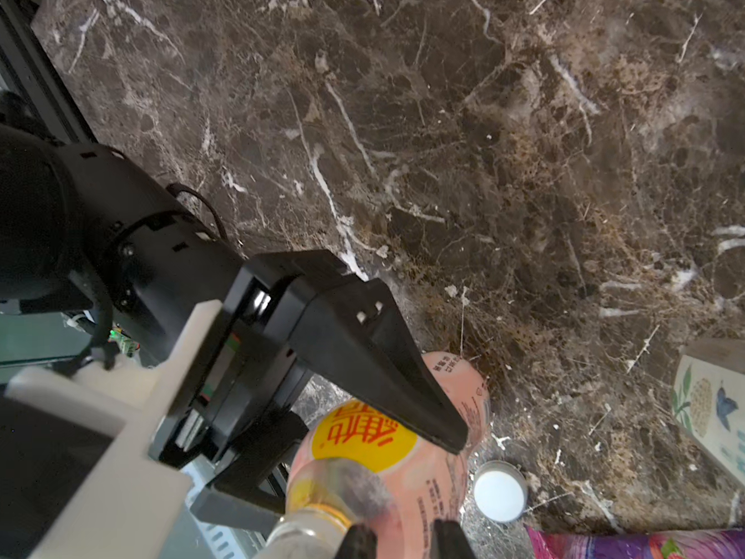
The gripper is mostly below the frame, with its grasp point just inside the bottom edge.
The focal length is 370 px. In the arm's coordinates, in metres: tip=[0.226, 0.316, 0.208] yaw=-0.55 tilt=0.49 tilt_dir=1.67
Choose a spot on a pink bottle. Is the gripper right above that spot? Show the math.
Pink bottle: pixel (369, 473)
Spot straight below the gripper: (437, 478)
Error right in the image ≈ -0.020 m
Error up in the image ≈ 0.004 m
Image right, in the arm's axes = (cos(yaw), sin(yaw)) = (cos(-0.55), sin(-0.55)) = (0.853, -0.523)
Image up, in the arm's axes = (-sin(yaw), cos(yaw)) = (0.523, 0.853)
Move = error right × image right + error up × image up = -0.020 × (0.853, -0.523) + 0.004 × (0.523, 0.853) = (-0.015, 0.014) m
New position = tip + move = (0.226, 0.316) + (-0.015, 0.014) = (0.211, 0.330) m
Distance to move = √((-0.015)² + 0.014²) = 0.021 m
Lined up (within 0.02 m)? 0.021 ≥ 0.02, so no
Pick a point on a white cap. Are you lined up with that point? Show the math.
White cap: pixel (499, 489)
Spot straight below the gripper: (437, 478)
Error right in the image ≈ 0.014 m
Error up in the image ≈ -0.074 m
Image right, in the arm's axes = (cos(yaw), sin(yaw)) = (cos(-0.55), sin(-0.55)) = (0.853, -0.523)
Image up, in the arm's axes = (-sin(yaw), cos(yaw)) = (0.523, 0.853)
Move = error right × image right + error up × image up = 0.014 × (0.853, -0.523) + (-0.074) × (0.523, 0.853) = (-0.027, -0.070) m
New position = tip + move = (0.226, 0.316) + (-0.027, -0.070) = (0.199, 0.246) m
Distance to move = √((-0.027)² + (-0.070)²) = 0.075 m
Lined up (within 0.02 m)? 0.075 ≥ 0.02, so no
